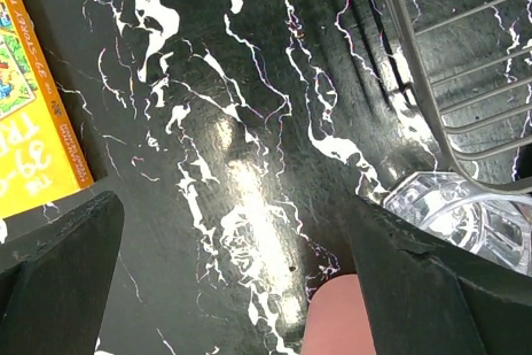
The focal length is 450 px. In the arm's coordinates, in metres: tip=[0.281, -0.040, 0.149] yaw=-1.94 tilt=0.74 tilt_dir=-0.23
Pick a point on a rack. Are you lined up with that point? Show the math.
Rack: at (461, 129)
Spot straight below the gripper: (265, 146)
Error right in the picture ≈ 0.107 m
Error up in the picture ≈ 0.018 m
Picture right, in the arm's axes = (cos(yaw), sin(yaw)) = (cos(-1.94), sin(-1.94)) = (-0.361, -0.933)
Picture up, in the arm's axes = (-sin(yaw), cos(yaw)) = (0.933, -0.361)
Move = error right · picture right + error up · picture up = 0.107 · (-0.361, -0.933) + 0.018 · (0.933, -0.361) = (-0.022, -0.106) m
Goal = tip + move = (0.281, -0.040) + (-0.022, -0.106) = (0.259, -0.146) m
Length of the move = √((-0.022)² + (-0.106)²) = 0.108 m
Lined up (within 0.02 m)? 0.108 ≥ 0.02, so no
